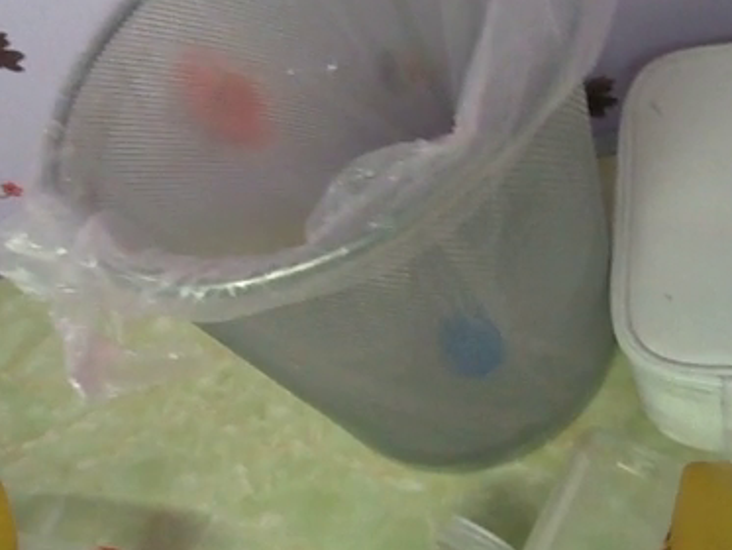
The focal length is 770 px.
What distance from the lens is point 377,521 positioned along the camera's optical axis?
1.645ft

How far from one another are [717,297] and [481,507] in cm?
18.9

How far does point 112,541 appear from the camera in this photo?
0.57 meters

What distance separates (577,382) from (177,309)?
0.27m

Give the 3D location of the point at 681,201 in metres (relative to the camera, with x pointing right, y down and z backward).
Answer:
(0.176, -0.042, -0.432)

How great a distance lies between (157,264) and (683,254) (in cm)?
28.2

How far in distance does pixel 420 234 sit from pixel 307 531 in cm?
31.3

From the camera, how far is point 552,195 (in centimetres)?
33.4

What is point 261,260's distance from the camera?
0.27m

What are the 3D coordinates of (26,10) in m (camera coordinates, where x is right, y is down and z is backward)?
(-0.253, -0.196, -0.541)

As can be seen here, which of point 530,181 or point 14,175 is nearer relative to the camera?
point 530,181

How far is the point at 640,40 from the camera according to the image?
0.54 meters

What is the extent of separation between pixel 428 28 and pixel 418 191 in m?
0.24

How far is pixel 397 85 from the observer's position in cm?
47.3

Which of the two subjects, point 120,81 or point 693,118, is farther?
point 693,118

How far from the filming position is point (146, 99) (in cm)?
40.9

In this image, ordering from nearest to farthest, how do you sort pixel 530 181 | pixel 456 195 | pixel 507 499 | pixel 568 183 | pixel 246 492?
pixel 456 195
pixel 530 181
pixel 568 183
pixel 507 499
pixel 246 492

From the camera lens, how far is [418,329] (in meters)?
0.34

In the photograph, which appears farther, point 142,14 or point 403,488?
point 403,488

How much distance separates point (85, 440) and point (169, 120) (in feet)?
1.06

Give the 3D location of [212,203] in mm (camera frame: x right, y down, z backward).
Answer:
(-94, -44, -463)

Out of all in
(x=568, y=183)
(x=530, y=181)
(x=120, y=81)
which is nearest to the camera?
(x=530, y=181)

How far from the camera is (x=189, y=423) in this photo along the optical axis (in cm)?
59.6
